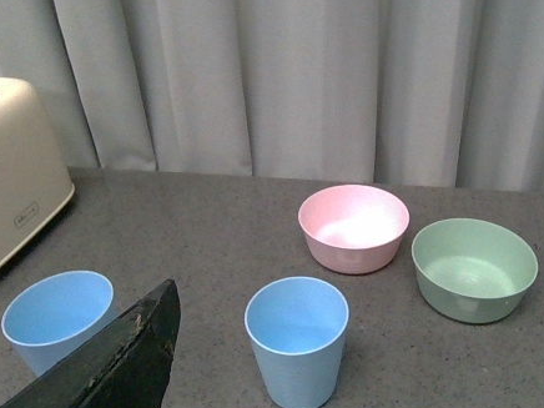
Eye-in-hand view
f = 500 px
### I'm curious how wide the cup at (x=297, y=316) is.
roughly 7.2 centimetres

